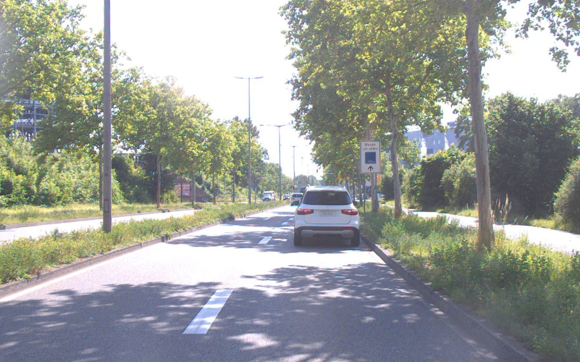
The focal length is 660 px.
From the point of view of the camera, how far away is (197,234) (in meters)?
22.3

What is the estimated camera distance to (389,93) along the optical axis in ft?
94.8

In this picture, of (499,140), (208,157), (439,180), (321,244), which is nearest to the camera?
(321,244)

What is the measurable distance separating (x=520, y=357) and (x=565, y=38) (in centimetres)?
1060

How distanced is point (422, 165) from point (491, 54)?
29791 millimetres

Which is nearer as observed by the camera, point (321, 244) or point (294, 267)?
point (294, 267)

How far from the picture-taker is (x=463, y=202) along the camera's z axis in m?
47.4

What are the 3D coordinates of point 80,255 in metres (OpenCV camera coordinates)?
(-4.08, 1.39, 12.82)

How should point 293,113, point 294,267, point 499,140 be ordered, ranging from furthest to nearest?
point 293,113 → point 499,140 → point 294,267

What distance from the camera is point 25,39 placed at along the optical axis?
103 ft

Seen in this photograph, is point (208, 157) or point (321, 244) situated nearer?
point (321, 244)

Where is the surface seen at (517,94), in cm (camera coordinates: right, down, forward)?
(1238, -447, 3552)

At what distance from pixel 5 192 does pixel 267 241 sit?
41185mm

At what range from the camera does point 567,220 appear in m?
25.8

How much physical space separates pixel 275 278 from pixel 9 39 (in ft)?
65.1

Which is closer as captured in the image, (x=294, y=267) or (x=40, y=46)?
(x=294, y=267)

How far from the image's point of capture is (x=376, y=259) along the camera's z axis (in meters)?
14.2

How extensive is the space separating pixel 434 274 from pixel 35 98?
2816 cm

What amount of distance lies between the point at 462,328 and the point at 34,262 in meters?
6.80

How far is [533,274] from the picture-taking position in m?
9.37

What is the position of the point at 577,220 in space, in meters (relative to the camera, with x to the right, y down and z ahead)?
(11.22, 1.46, 25.38)

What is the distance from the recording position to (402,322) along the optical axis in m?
7.54

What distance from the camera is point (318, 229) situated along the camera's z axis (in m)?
17.2
